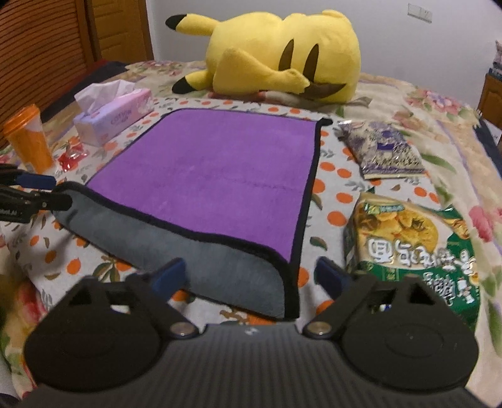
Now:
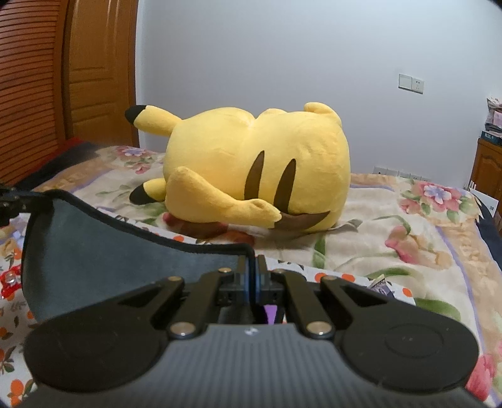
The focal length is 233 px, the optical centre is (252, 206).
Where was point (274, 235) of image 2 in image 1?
[302, 104]
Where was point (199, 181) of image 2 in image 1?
[246, 55]
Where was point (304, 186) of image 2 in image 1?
[325, 63]
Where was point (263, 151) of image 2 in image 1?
[292, 39]
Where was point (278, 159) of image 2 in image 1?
[305, 44]
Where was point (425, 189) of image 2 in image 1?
[428, 94]
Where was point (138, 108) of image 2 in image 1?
[178, 17]
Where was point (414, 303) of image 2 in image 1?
[417, 151]
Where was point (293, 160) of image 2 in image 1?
[316, 45]
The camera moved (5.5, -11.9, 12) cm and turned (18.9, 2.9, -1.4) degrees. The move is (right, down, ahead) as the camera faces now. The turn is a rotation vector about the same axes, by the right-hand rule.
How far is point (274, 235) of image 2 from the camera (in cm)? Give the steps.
Same point in image 1: (302, 104)
Lens distortion: too large to triangulate
Depth ≈ 45.5 cm
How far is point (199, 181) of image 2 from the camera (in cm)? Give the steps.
Same point in image 1: (246, 55)
Lens distortion: too large to triangulate
Depth ≈ 35.4 cm
